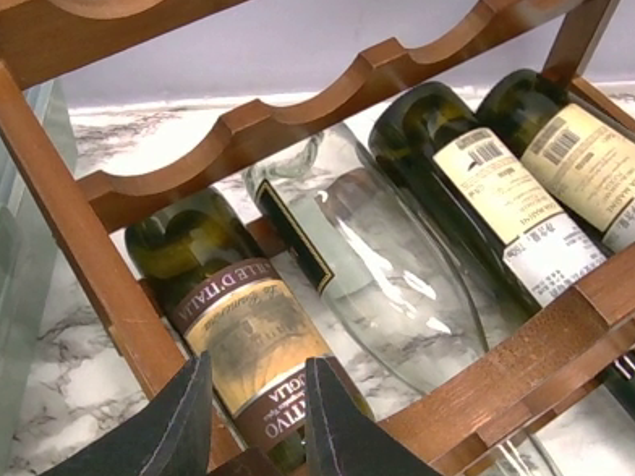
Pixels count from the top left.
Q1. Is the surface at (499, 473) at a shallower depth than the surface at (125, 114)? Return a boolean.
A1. True

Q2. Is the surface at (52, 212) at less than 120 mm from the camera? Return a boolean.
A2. False

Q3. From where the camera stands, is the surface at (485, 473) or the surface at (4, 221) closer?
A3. The surface at (4, 221).

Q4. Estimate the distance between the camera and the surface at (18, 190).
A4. Approx. 371 mm.

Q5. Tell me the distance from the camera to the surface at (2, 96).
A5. Approx. 223 mm.

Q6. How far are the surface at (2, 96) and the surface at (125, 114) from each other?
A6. Approx. 350 mm.

